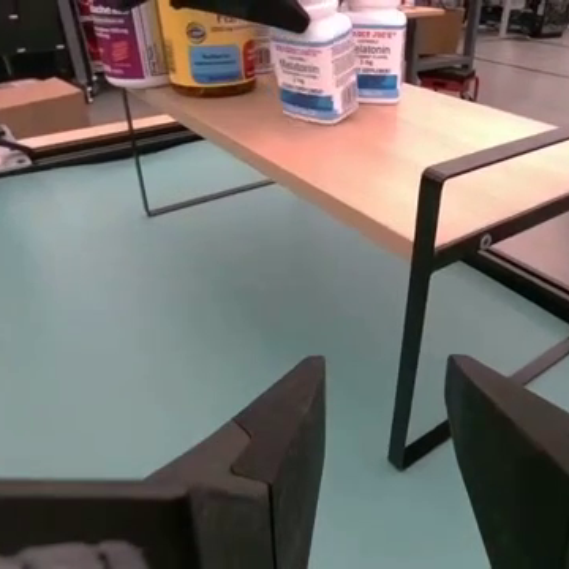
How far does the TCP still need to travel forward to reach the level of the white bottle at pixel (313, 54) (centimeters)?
roughly 25.2cm
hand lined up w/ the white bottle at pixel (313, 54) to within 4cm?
no
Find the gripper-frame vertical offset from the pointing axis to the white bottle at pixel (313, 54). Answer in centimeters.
up 8.0cm
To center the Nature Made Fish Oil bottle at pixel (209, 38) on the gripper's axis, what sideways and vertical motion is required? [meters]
left 0.102m / up 0.094m
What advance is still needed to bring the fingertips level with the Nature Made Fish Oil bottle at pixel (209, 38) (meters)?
roughly 0.307m
